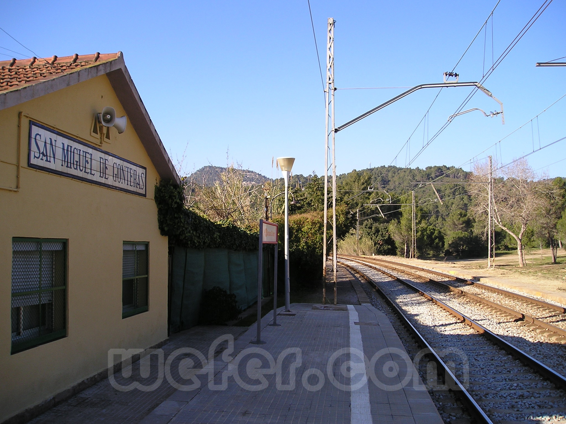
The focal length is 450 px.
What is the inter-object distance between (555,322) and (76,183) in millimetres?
12539

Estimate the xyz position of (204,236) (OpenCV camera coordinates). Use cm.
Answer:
(-189, 61, 1093)

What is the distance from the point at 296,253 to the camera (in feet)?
68.5

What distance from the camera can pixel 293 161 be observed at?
1277 cm

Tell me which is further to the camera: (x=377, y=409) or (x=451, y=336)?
(x=451, y=336)

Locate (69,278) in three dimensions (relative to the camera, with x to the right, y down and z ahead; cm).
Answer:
(-288, 90, 609)

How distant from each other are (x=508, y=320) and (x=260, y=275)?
8.06 meters

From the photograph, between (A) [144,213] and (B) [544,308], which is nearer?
(A) [144,213]

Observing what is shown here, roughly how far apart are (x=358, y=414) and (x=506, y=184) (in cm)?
4310

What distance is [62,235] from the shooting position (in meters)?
5.94

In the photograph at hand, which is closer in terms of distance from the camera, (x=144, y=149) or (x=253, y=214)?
(x=144, y=149)

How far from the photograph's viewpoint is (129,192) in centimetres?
792

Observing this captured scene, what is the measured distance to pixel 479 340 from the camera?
1055 centimetres

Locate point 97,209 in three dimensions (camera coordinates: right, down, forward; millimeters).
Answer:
(-2813, -31, 6844)

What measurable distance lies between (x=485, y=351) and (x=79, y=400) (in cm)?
779

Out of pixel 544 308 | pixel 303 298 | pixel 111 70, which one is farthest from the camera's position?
pixel 303 298

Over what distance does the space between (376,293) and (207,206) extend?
9232mm

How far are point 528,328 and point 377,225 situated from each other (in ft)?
193

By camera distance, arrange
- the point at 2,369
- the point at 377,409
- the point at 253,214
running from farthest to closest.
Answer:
the point at 253,214, the point at 377,409, the point at 2,369

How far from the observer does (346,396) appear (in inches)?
247

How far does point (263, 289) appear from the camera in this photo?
59.3ft

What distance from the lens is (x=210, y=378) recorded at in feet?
22.9

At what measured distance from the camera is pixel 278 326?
1138 centimetres
